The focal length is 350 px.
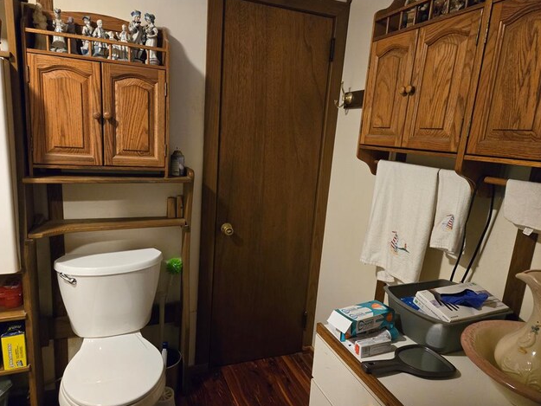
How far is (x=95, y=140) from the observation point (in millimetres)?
1469

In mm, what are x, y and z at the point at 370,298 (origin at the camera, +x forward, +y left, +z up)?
(1848, -523, -500)

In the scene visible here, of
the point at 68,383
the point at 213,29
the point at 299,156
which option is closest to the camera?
the point at 68,383

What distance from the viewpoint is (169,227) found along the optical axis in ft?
6.17

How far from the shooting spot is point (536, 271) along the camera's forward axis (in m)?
0.87

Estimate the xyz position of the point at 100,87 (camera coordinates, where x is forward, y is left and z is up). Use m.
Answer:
(1.43, 0.69, 0.47)

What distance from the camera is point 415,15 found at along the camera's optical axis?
125 centimetres

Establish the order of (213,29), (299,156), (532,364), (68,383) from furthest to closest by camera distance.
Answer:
1. (299,156)
2. (213,29)
3. (68,383)
4. (532,364)

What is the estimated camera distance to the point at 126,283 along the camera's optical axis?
1.62 m

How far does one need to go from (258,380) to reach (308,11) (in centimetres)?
214

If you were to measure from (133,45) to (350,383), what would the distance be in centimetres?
149

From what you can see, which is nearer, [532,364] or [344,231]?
[532,364]

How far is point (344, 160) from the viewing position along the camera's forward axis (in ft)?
6.61

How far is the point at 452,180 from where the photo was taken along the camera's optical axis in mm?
1208

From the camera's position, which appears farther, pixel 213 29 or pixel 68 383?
pixel 213 29

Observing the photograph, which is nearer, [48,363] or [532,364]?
[532,364]

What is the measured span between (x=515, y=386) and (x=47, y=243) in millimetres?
1868

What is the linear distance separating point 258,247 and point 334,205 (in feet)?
1.72

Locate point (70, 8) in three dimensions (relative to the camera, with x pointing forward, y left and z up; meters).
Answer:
(1.51, 0.86, 0.84)

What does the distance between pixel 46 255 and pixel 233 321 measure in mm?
1089

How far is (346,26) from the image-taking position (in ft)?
6.55

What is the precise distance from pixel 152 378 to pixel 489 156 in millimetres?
1435

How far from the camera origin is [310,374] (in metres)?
2.19
